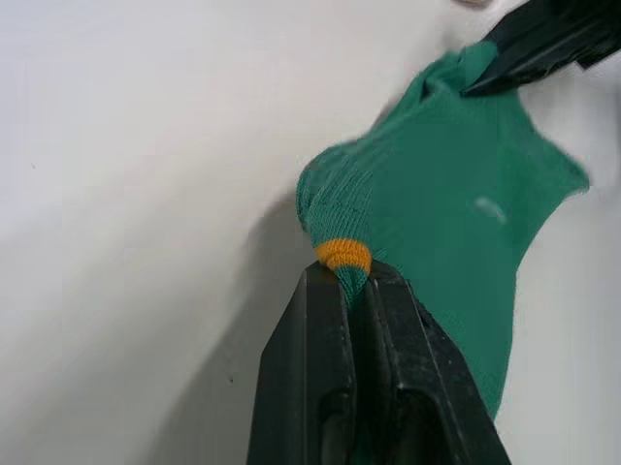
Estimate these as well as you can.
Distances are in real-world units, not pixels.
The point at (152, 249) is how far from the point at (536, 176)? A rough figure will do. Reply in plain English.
The direct distance between the point at (536, 176) and the point at (152, 249) works out to 17 cm.
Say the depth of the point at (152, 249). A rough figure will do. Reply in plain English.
From where the picture was taken, the point at (152, 249) is about 13 cm away.
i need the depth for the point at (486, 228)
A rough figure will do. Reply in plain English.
Along the camera's viewing axis, the point at (486, 228) is 15 cm out.
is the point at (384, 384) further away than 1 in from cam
yep
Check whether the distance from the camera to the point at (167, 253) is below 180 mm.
yep
